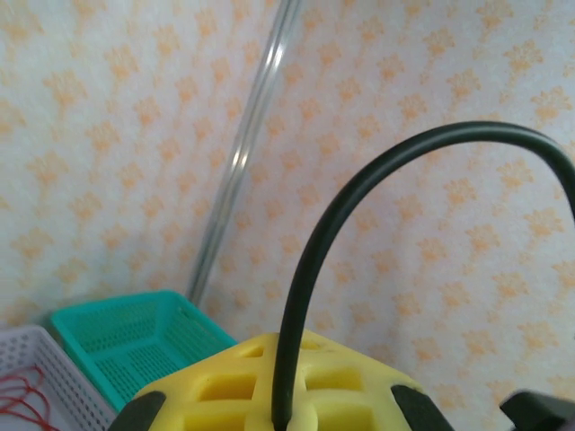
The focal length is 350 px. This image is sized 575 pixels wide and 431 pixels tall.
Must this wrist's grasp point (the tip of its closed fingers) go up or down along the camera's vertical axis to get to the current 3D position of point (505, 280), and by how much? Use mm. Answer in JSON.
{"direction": "down", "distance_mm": 80}

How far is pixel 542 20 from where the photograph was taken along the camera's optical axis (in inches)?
22.88

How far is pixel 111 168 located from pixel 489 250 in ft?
2.26

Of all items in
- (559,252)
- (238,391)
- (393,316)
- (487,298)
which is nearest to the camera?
(238,391)

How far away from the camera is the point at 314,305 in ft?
2.63

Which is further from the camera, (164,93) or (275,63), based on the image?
(275,63)

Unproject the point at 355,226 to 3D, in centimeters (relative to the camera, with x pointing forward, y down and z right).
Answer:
(75.3, 2.2, 15.4)

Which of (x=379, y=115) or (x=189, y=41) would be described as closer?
(x=189, y=41)

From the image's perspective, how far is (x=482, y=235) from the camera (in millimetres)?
641

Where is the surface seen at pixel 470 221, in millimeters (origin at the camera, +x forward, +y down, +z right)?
(650, 9, 346)

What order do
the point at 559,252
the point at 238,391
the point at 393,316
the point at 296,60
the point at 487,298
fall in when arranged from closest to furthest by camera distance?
the point at 238,391
the point at 559,252
the point at 487,298
the point at 393,316
the point at 296,60

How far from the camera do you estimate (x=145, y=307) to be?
29.05 inches

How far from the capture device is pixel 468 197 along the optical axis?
0.65 metres

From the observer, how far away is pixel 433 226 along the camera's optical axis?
68.1cm

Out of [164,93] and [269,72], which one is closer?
[164,93]

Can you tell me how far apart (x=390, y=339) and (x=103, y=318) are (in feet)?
1.85

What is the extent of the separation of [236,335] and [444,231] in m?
0.56

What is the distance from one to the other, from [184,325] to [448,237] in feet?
1.85

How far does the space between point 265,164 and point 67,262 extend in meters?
0.46

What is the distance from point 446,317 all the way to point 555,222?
25.0cm

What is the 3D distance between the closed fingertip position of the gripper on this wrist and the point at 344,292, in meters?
0.70

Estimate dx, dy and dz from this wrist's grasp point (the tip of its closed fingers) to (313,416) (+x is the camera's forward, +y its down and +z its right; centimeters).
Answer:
(-3.7, -0.3, 0.4)

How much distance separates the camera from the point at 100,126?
0.56 m

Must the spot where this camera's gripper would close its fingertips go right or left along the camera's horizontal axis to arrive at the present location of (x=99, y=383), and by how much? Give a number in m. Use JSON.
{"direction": "left", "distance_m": 0.259}

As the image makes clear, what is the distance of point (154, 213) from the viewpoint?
0.74 meters

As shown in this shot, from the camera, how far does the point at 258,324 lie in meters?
0.88

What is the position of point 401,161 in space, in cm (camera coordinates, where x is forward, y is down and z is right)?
(6.2, -1.0, 2.1)
